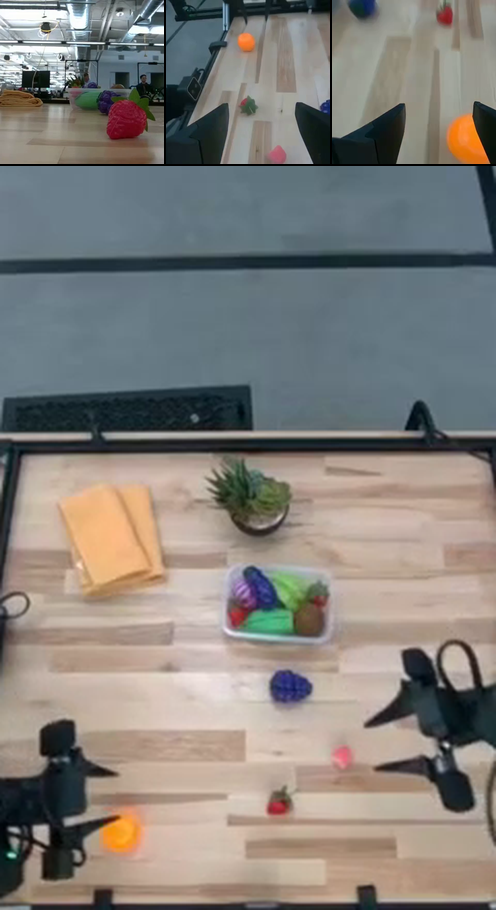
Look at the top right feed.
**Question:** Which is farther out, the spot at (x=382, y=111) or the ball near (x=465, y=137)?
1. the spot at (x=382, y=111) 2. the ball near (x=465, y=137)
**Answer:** 1. the spot at (x=382, y=111)

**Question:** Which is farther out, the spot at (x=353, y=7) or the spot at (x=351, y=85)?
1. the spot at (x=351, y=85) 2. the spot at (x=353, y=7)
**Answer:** 2. the spot at (x=353, y=7)

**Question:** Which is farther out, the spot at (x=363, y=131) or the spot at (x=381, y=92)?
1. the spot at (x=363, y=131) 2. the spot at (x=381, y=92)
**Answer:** 2. the spot at (x=381, y=92)

